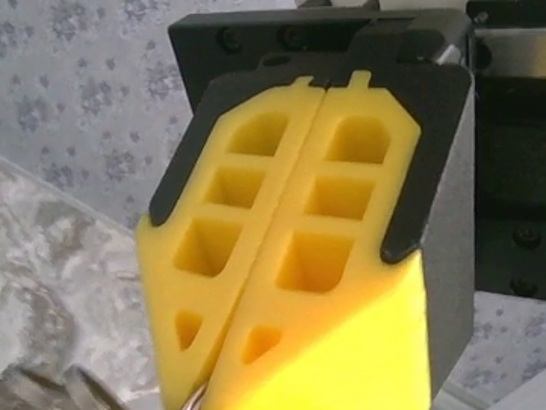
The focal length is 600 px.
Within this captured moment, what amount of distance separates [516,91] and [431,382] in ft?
0.220

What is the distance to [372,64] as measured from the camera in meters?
0.111

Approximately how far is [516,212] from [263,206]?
6.7 centimetres

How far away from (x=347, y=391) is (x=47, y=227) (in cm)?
63.2

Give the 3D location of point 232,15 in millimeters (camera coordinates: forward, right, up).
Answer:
(143, -9, 43)

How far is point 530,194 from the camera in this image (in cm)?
13.0

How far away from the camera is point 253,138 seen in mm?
113

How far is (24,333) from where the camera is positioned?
0.555 metres

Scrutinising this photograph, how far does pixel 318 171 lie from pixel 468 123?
0.088 ft

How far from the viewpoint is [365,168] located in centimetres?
9.7

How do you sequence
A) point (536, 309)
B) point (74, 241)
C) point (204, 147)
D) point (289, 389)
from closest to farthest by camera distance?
1. point (289, 389)
2. point (204, 147)
3. point (74, 241)
4. point (536, 309)

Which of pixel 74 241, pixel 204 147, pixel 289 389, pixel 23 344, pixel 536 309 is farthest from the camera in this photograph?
pixel 536 309

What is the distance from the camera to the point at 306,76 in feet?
0.383

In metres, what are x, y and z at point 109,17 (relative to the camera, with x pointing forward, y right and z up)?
(0.678, -0.174, 0.201)

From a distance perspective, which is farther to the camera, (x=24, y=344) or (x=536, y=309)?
(x=536, y=309)

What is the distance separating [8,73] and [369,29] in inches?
27.68

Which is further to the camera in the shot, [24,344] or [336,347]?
[24,344]

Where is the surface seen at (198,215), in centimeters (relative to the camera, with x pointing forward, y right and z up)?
(10.2, -1.2, -0.2)

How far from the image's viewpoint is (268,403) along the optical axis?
83 millimetres

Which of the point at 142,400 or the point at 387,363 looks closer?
the point at 387,363

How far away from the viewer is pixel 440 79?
102mm

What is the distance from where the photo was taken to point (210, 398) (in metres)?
0.082

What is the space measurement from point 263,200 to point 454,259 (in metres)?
0.035
